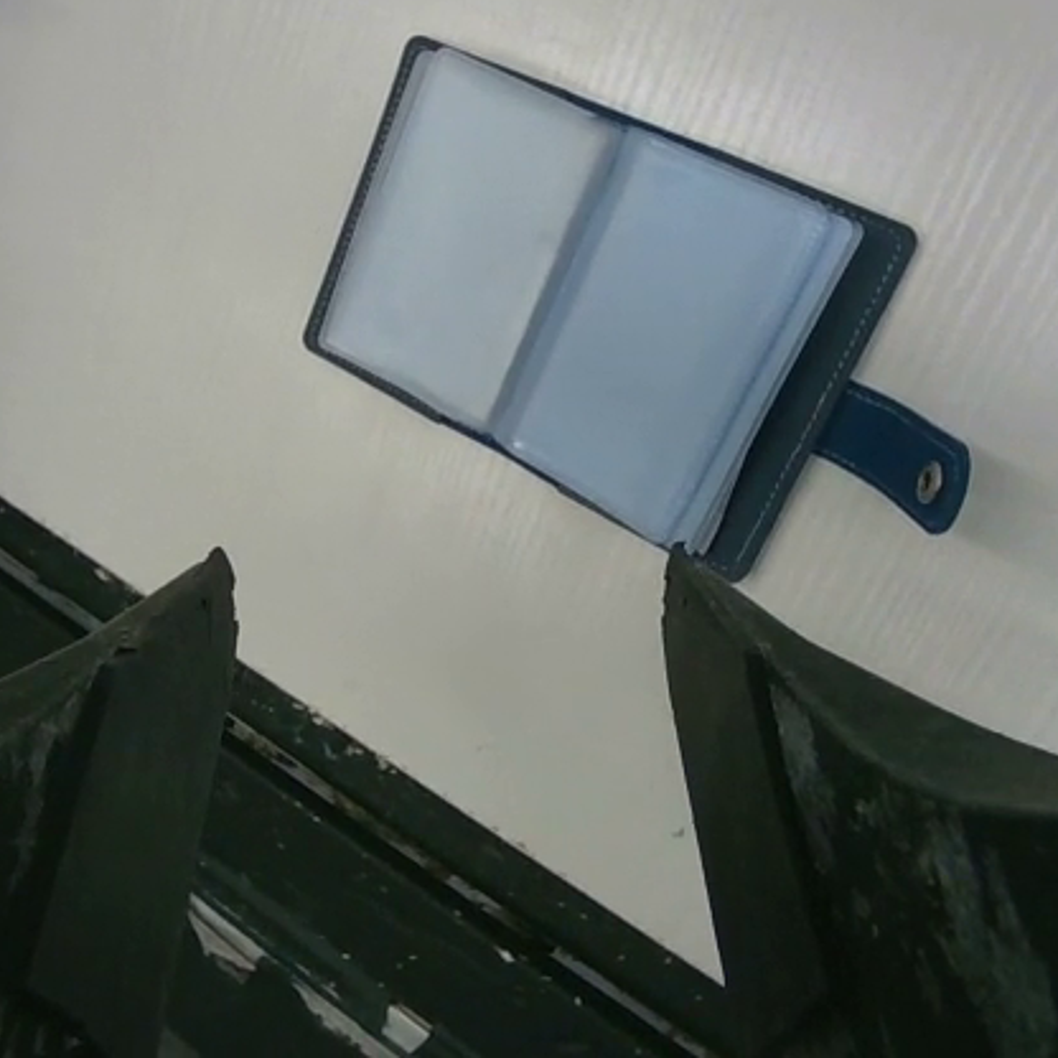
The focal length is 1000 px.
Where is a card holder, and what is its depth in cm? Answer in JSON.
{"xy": [624, 306], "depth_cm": 27.1}
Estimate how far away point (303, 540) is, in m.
0.342
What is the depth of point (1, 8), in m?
0.378
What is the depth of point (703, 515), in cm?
26.4
